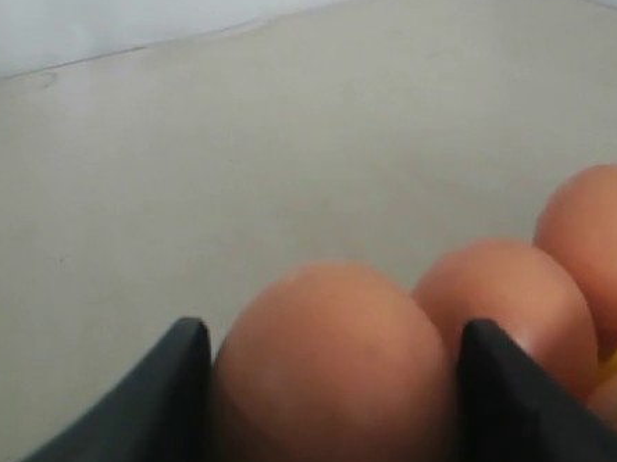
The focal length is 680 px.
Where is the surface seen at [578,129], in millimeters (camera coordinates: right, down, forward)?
(141, -53, 350)

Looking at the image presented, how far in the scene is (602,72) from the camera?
409mm

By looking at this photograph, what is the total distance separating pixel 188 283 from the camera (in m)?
0.28

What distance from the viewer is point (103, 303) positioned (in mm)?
283

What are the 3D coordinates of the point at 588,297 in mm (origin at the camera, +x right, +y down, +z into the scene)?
(66, 16, 160)

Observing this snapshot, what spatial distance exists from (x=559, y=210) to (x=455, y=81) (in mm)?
278

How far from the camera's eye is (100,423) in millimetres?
86

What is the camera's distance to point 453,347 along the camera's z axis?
0.14 meters

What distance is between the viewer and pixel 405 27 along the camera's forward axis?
0.54 metres

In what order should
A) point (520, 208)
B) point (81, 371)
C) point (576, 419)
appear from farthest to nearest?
point (520, 208)
point (81, 371)
point (576, 419)

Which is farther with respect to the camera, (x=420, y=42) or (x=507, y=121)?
(x=420, y=42)

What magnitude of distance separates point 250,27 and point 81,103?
6.97 inches

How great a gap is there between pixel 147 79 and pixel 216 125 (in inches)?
4.77

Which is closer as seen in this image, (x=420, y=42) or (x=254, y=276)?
(x=254, y=276)

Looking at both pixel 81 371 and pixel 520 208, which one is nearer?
pixel 81 371

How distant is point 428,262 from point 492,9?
1.172 ft

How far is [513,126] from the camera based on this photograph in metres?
0.36

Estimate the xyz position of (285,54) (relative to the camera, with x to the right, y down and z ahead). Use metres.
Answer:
(-0.018, -0.136, 0.523)

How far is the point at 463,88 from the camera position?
420mm

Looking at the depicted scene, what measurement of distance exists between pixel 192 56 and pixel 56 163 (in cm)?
18.2

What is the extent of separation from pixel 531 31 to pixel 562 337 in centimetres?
40.8

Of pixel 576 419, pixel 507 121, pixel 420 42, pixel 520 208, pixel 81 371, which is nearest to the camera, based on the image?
pixel 576 419

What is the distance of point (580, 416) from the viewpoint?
8.8cm
